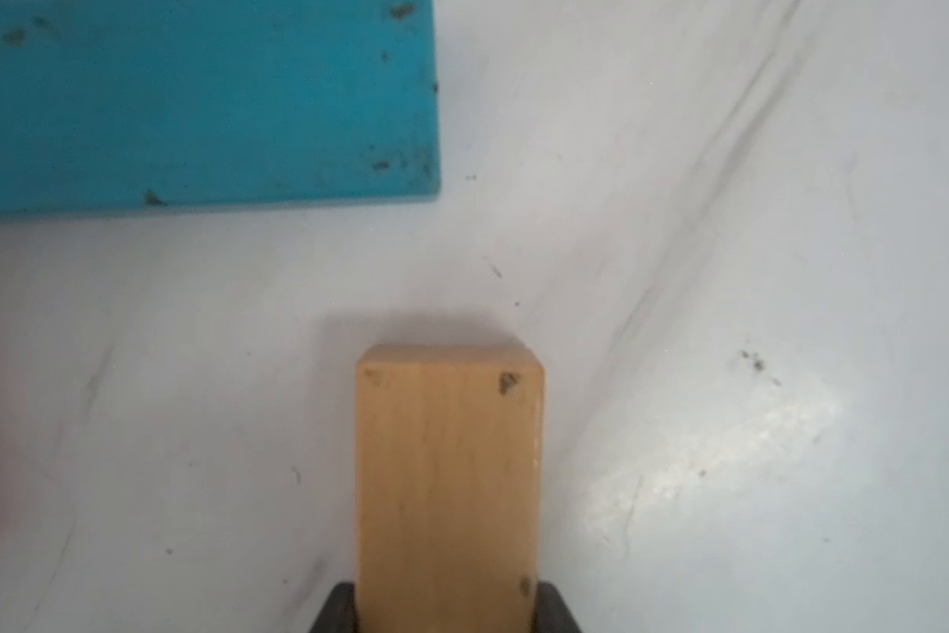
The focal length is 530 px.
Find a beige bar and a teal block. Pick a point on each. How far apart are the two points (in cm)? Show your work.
Beige bar: at (417, 586), depth ≈ 7.8 cm
Teal block: at (37, 104), depth ≈ 7.5 cm
Difference across the image ≈ 8.5 cm
Depth difference = 7.8 − 7.5 = 0.3 cm
Straight-line distance = √(difference across the image² + depth difference²) = √(8.5² + 0.3²) = 8.5 cm
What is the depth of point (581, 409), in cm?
9.5
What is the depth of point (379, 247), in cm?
9.0
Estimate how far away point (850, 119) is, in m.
0.088
